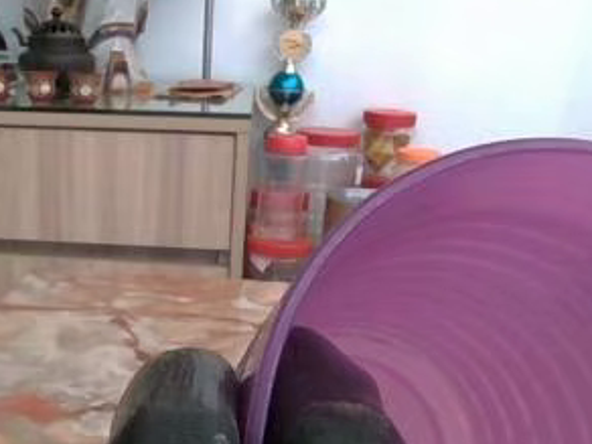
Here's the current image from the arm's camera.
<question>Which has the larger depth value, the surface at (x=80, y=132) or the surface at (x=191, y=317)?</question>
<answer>The surface at (x=80, y=132).</answer>
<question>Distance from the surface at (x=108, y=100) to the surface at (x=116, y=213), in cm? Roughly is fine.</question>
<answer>About 16 cm.</answer>
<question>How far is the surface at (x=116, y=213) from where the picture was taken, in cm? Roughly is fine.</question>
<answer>About 104 cm.</answer>
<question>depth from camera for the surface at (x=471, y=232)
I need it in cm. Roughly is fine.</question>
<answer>About 13 cm.</answer>
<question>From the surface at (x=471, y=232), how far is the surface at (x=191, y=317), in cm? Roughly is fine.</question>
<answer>About 70 cm.</answer>
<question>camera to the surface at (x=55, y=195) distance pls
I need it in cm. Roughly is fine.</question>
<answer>About 104 cm.</answer>
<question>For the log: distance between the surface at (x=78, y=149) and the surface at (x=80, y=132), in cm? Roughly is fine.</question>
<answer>About 2 cm.</answer>
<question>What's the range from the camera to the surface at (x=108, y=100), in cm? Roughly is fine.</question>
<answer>About 109 cm.</answer>
